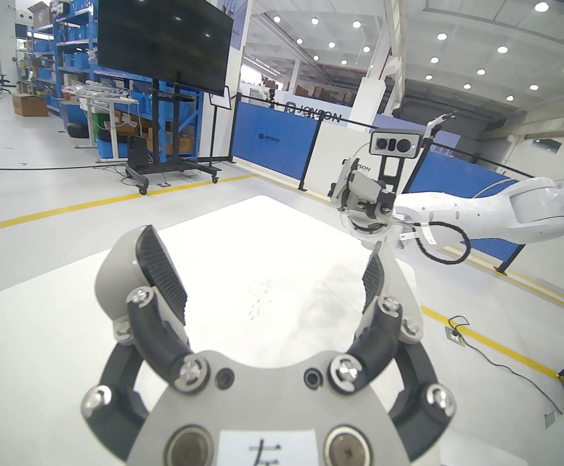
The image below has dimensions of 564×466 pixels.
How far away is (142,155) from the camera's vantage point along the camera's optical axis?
7.342ft

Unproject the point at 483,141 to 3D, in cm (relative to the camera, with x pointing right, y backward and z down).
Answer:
(548.4, -512.1, -238.2)

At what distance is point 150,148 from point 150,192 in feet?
3.024

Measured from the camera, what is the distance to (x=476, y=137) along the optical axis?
17.178 feet

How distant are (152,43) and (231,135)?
2.030m

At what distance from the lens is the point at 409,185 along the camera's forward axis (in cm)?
277.6

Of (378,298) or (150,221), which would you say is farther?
(150,221)

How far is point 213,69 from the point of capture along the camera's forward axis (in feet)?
7.213

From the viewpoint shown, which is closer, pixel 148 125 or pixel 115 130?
pixel 115 130

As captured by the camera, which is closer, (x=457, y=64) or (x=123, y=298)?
(x=123, y=298)

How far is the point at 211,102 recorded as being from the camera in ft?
8.892

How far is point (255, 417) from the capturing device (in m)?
0.049

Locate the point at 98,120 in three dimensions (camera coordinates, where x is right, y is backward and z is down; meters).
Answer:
(-2.353, -2.658, -1.494)

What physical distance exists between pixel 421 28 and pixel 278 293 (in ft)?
20.679

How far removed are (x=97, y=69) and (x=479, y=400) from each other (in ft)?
18.113

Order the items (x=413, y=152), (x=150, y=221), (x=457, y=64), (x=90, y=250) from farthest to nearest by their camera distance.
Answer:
(x=457, y=64) > (x=150, y=221) > (x=90, y=250) > (x=413, y=152)

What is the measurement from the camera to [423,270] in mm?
2095

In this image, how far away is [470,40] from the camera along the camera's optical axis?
11.783 feet

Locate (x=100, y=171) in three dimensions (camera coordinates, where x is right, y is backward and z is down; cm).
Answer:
(-194.3, -226.1, -68.5)

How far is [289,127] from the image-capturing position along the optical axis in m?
3.258

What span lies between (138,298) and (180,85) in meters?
2.573

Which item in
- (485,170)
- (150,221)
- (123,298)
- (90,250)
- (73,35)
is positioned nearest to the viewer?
(123,298)

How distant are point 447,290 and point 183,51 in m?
3.310
